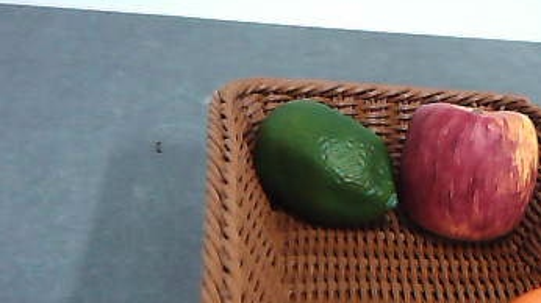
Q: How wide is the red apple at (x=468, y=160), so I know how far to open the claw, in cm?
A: 6.7 cm
